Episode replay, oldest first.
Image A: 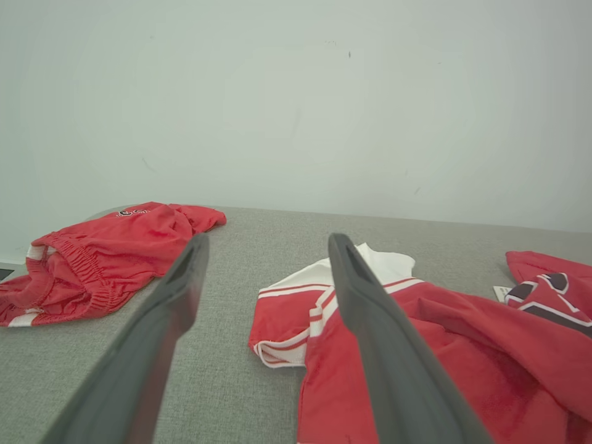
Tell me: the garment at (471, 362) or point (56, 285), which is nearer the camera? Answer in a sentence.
In this photo, of the garment at (471, 362) and point (56, 285), the one closer to the camera is the garment at (471, 362).

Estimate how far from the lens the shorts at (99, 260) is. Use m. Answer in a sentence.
The distance from the camera to the shorts at (99, 260) is 0.262 m.

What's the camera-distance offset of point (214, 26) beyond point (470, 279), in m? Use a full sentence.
The depth of point (214, 26) minus the depth of point (470, 279) comes out to 0.186 m.

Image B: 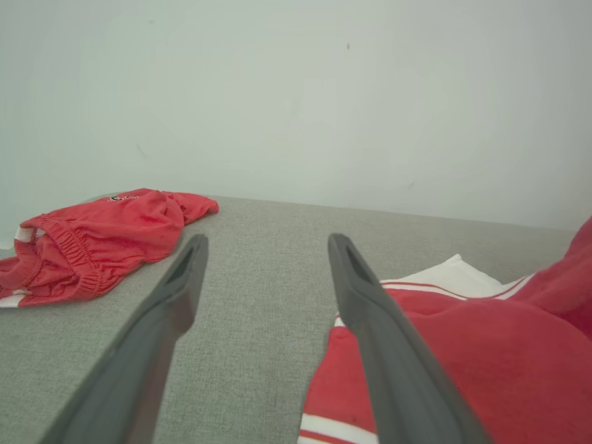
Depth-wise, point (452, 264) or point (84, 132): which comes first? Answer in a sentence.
In the depth comparison of point (452, 264) and point (84, 132), the closer one is point (452, 264).

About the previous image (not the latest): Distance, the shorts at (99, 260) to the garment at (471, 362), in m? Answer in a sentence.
The actual distance between the shorts at (99, 260) and the garment at (471, 362) is close to 0.318 m.

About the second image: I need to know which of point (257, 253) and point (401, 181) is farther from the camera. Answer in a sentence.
Comparing point (401, 181) and point (257, 253), the more distant object is point (401, 181).

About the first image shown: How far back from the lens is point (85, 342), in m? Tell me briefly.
Looking through the camera, point (85, 342) is about 0.218 m away.

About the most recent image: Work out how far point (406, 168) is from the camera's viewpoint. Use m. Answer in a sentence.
From the look of it, point (406, 168) is 0.642 m from the camera.

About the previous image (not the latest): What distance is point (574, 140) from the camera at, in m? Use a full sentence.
The distance from the camera to point (574, 140) comes out to 0.622 m.

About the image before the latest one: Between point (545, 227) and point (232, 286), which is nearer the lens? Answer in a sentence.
Of point (232, 286) and point (545, 227), the one in front from the camera's view is point (232, 286).

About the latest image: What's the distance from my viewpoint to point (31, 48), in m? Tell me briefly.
The depth of point (31, 48) is 0.515 m.

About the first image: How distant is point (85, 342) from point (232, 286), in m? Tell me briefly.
The 3D distance between point (232, 286) and point (85, 342) comes to 0.134 m.

